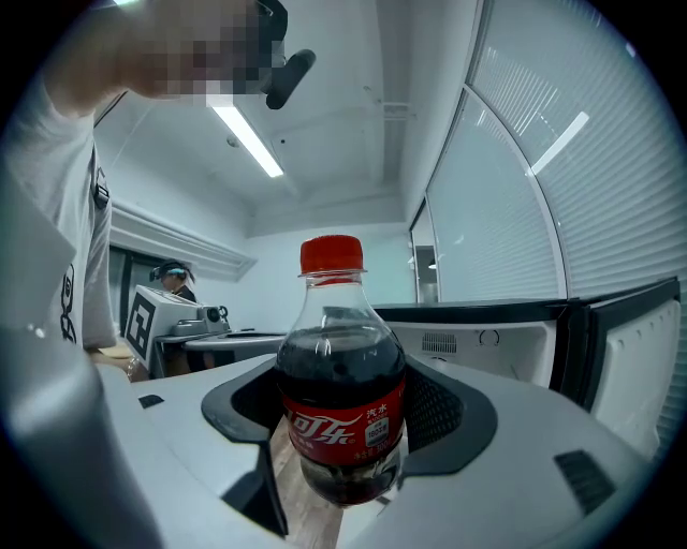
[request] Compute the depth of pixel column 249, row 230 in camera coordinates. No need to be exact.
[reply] 2.9m
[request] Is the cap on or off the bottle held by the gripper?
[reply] The cap is on the bottle.
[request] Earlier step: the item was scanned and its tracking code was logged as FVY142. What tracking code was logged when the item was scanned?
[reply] FVY142
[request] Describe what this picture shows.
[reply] A gripper holds a plastic bottle of dark soda with a red cap and red label in a white room, with a person close by on the left and another person wearing a headset in the background.
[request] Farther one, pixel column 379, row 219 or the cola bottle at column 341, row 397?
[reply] pixel column 379, row 219
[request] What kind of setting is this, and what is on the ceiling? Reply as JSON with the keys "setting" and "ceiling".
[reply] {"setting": "indoor room with white walls and glass partitions", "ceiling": "long bright light"}
